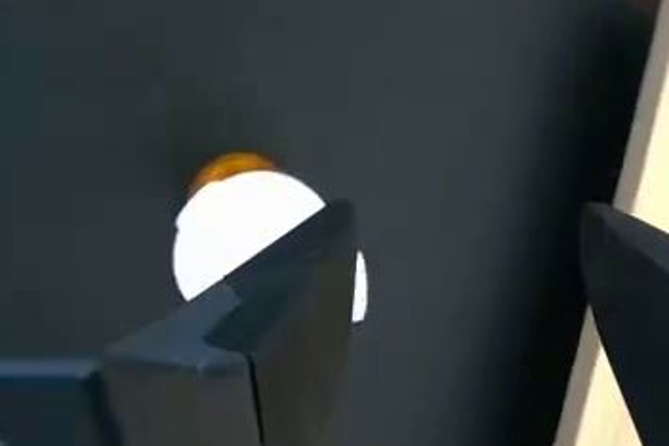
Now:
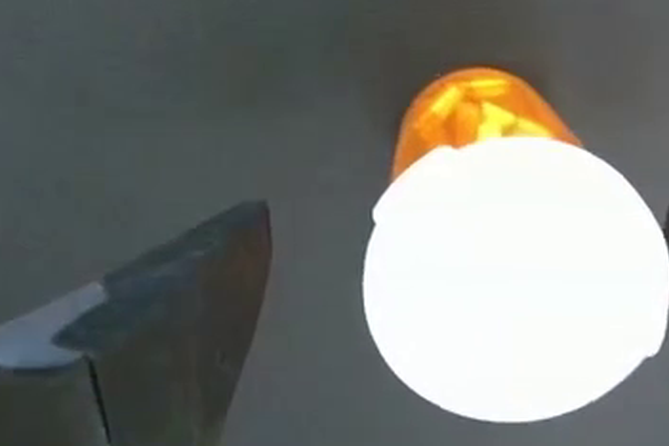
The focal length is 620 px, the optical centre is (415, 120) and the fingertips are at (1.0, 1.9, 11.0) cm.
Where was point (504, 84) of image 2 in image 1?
[251, 156]
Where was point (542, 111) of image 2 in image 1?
[270, 165]
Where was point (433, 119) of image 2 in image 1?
[209, 173]
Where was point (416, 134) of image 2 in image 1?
[199, 183]
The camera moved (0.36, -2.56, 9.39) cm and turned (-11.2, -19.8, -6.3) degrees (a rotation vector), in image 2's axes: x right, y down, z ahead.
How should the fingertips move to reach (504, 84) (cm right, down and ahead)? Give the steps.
In image 1: (251, 156)
Lens distortion: small
Without the rotation = (251, 156) rotated by (11.2, 19.8, 6.3) degrees = (473, 28)
Shift in y = 28 - 84 = -56 px
Pixels from centre = 28 - 120 = -92 px
Depth = (focal length * move down - pixels from centre * move ahead) / shift = (620 * (-2.56) - (-92) * 9.39) / (-56) = (-1587.2 - (-863.88)) / (-56) = -723.32 / (-56) = 12.9 cm
Right of the camera = (x - centre x) * depth / focal length = (504 - 415) * 12.9 / 620 = 1.9 cm
Down from the camera = (y - centre y) * depth / focal length = (84 - 120) * 12.9 / 620 = -0.7 cm
Offset = (right, down, depth) - fingertips = (1.9, -0.7, 12.9) - (1.0, 1.9, 11.0) = (0.9, -2.6, 1.9) cm
Between the fingers? no
